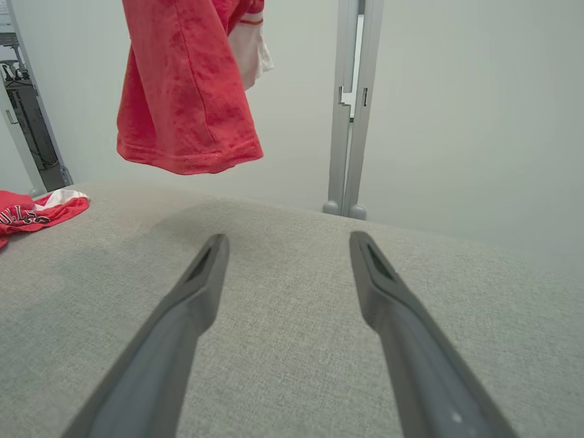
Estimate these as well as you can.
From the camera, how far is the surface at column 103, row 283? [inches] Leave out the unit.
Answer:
11.0
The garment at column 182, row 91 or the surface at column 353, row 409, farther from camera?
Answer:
garment at column 182, row 91
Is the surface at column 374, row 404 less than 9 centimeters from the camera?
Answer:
no
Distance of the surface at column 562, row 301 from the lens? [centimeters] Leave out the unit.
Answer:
27.1
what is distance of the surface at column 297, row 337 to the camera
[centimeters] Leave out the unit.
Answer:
22.6
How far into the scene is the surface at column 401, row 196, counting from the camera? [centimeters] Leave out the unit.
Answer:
68.6
